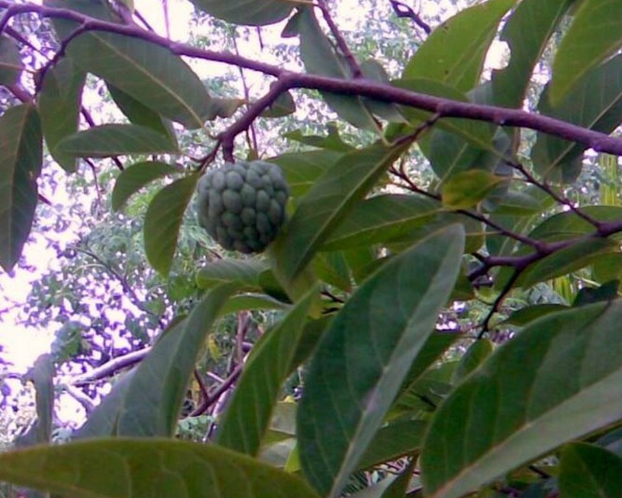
i need the depth for the thin twig near x=554, y=194
[mm]
Answer: 1188 mm
How far is the green leaf near x=263, y=383 from where the picture was taken? [mm]
Answer: 776 mm
I want to know how far the custard apple fruit near x=243, y=204 is from the camera. [mm]
Answer: 1102 mm
